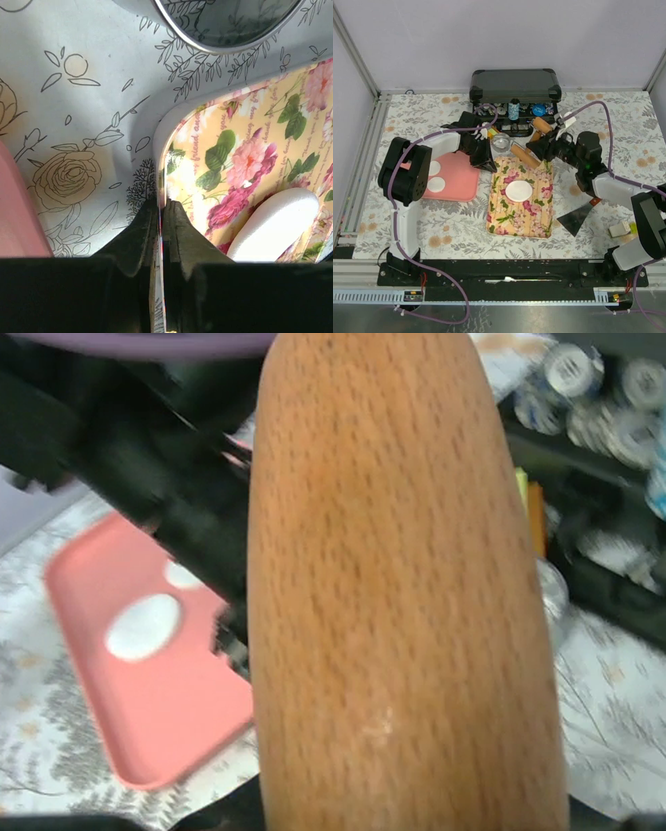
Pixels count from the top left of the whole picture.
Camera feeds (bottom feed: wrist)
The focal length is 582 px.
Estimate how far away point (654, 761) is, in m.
0.29
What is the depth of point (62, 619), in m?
0.48
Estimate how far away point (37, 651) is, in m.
0.48
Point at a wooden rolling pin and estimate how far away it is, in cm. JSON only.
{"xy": [406, 582], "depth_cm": 6.0}
